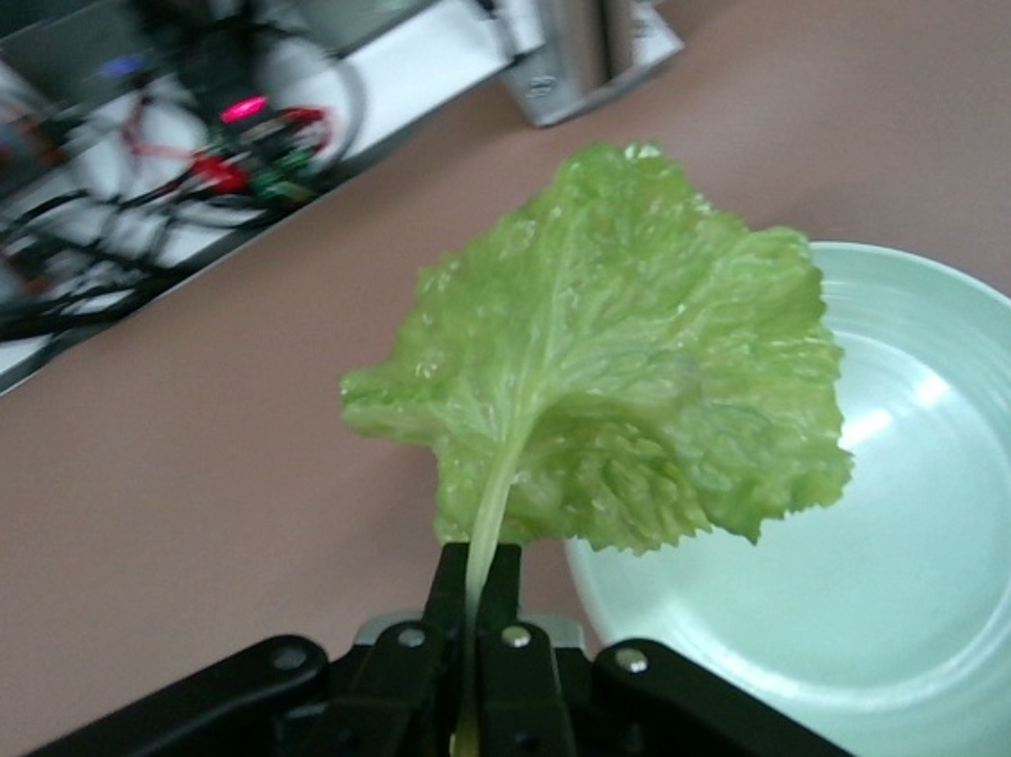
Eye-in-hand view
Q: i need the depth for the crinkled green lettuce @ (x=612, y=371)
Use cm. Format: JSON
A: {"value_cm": 15.5}
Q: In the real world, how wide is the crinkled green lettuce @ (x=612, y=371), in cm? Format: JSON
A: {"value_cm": 11.9}
